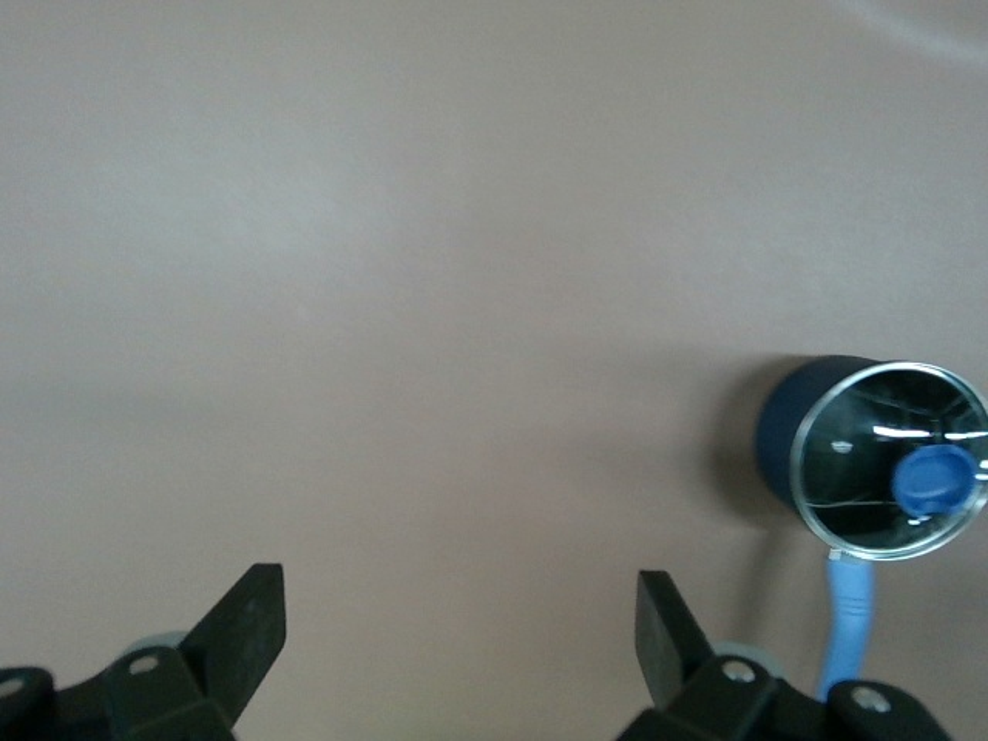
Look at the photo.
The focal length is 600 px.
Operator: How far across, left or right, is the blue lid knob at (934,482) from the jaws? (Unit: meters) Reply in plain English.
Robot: Roughly 0.343 m right.
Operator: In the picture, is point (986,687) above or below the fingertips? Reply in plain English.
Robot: In the picture, point (986,687) is below the fingertips.
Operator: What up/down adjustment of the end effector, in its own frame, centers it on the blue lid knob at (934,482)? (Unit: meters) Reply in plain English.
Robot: It's 0.043 m down in the gripper's frame.
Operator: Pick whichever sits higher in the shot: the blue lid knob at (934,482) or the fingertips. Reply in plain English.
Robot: In the shot, the blue lid knob at (934,482) appears higher than the fingertips.
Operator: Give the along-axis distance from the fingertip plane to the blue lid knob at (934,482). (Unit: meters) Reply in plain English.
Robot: 0.287 m forward.
